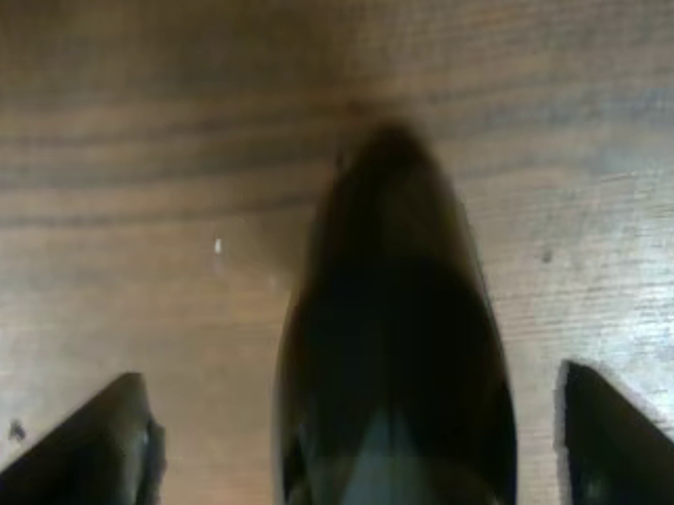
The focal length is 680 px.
1. To center the dark bottle @ [396, 405] on the gripper's axis, what sideways and vertical motion is required? Use cm. Answer in a sentence.
The offset is 0.8cm to the right and 1.2cm up.
